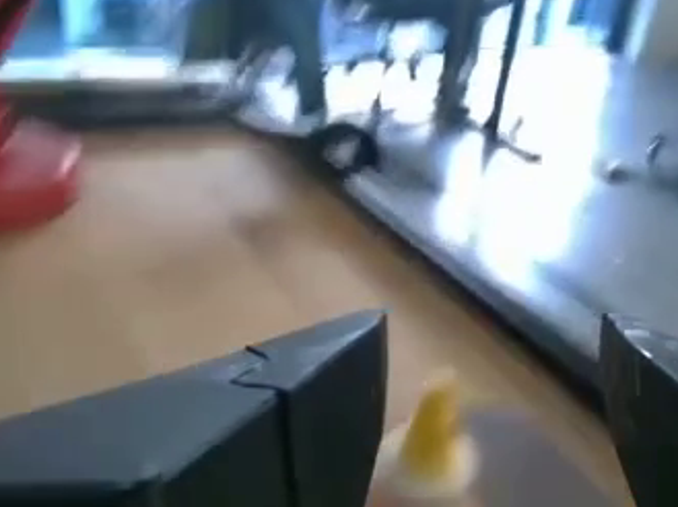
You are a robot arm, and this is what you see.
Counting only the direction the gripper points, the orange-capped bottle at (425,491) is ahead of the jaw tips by 4.2cm.
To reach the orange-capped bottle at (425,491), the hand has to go left.
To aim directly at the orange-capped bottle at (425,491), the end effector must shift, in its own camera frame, down.
